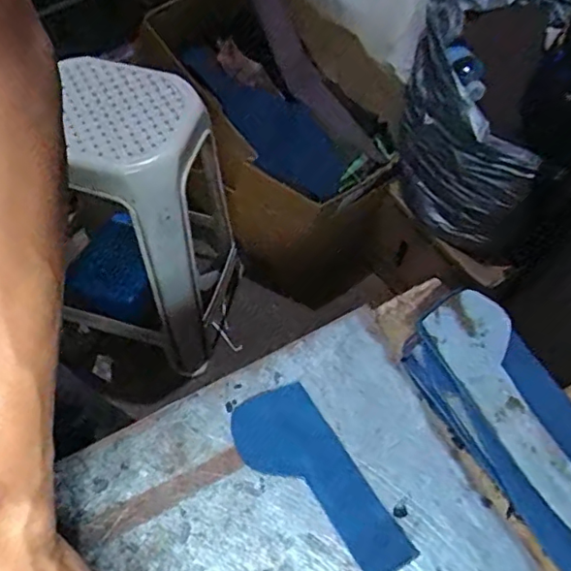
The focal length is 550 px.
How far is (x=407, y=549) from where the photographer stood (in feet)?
1.123

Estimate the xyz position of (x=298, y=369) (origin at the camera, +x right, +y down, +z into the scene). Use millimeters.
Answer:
(8, 62, 403)

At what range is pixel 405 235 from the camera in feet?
4.521

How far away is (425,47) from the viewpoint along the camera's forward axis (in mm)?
1196

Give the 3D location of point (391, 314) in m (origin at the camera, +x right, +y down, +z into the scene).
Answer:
(0.082, 0.024, 0.445)

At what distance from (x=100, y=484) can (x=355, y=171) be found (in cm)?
119.7

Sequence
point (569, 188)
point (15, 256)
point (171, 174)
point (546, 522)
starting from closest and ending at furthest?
point (15, 256) < point (546, 522) < point (171, 174) < point (569, 188)

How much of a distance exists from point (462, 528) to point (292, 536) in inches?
4.36

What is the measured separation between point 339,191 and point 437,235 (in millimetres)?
283

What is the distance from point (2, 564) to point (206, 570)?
13.9cm

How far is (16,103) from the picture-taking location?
0.254 meters

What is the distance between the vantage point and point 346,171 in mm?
1463

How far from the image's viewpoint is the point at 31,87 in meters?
0.263

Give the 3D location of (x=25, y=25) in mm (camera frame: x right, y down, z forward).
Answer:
(-124, -124, 260)

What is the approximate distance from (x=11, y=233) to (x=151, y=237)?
29.84 inches

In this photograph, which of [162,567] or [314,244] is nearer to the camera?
[162,567]

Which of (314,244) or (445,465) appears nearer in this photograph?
(445,465)

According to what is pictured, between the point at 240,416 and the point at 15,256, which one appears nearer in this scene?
the point at 15,256

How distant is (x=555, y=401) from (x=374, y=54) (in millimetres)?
1218

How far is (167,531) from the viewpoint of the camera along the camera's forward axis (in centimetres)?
33.9

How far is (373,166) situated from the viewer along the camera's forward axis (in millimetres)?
1401

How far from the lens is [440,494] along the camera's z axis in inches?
14.64

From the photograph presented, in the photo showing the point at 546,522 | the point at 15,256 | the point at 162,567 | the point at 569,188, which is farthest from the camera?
the point at 569,188
